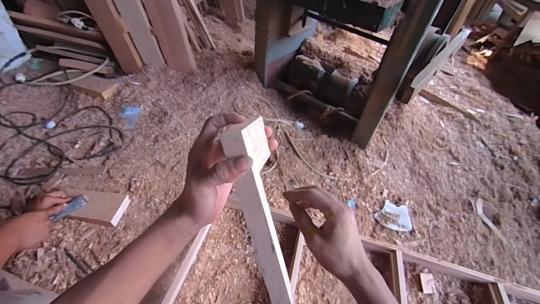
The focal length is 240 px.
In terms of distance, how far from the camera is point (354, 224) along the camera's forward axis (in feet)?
1.004

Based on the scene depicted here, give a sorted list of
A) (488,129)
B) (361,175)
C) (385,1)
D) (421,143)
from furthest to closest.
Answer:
(488,129)
(421,143)
(361,175)
(385,1)

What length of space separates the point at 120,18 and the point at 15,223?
3.158ft

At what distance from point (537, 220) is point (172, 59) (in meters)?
1.690

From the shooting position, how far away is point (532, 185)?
3.402 ft

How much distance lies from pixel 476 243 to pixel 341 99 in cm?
75.2

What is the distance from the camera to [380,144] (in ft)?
3.427

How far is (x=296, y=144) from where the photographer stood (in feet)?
3.358

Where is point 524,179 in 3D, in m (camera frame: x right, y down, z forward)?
(1.113, 0.121, 1.063)

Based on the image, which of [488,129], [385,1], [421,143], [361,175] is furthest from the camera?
[488,129]

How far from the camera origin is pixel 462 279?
0.740 meters

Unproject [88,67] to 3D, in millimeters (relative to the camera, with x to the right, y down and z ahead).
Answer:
(-917, -423, 1226)

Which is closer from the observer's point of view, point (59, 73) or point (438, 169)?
point (438, 169)

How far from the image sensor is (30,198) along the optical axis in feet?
2.546

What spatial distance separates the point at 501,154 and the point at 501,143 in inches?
3.15

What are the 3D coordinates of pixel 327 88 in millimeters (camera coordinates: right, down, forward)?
(281, -309, 1187)

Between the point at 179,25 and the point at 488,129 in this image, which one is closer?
the point at 179,25

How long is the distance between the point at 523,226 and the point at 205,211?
1.207 m

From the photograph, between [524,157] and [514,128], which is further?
[514,128]

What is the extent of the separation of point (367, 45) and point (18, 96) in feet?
6.743

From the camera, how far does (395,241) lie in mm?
814

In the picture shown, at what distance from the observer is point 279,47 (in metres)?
1.168

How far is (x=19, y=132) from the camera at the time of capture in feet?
3.250
